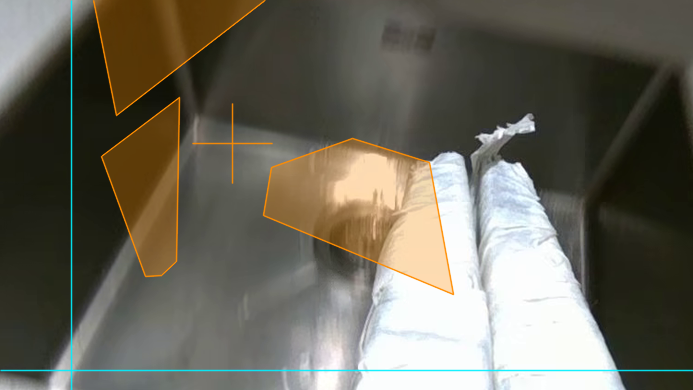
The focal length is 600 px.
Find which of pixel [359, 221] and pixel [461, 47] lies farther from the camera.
Pixel [359, 221].
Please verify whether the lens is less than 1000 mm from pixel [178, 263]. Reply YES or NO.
YES.
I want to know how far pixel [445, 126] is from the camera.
629 mm.
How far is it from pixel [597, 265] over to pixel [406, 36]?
310 mm.
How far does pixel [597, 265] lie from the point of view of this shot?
605 mm.
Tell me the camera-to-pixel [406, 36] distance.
563 mm.
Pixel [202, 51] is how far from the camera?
636 mm.
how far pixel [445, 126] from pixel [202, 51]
263 mm.
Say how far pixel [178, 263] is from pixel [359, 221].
192 mm.
